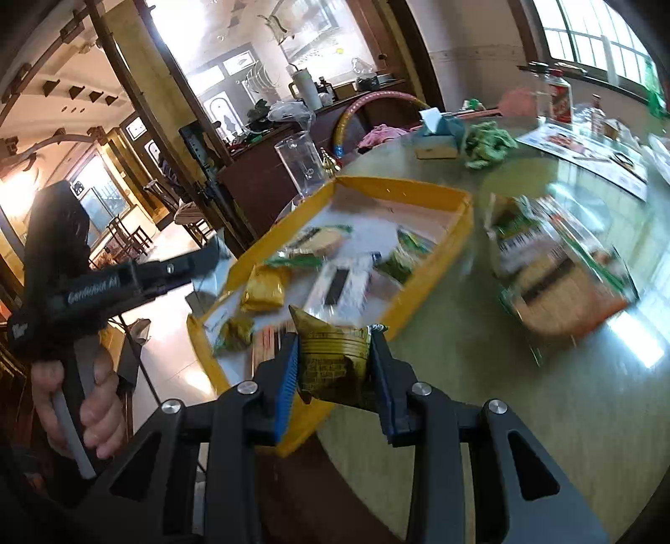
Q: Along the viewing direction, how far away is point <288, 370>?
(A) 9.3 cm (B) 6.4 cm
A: A
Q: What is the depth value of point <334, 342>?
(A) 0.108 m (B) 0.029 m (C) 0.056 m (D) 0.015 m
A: A
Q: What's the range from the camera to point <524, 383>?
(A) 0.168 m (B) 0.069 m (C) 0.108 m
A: A
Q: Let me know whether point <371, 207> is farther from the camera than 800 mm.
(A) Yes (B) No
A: B
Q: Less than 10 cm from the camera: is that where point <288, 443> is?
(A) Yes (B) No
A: B
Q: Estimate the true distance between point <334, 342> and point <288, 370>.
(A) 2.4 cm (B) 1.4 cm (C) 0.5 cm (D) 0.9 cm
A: A
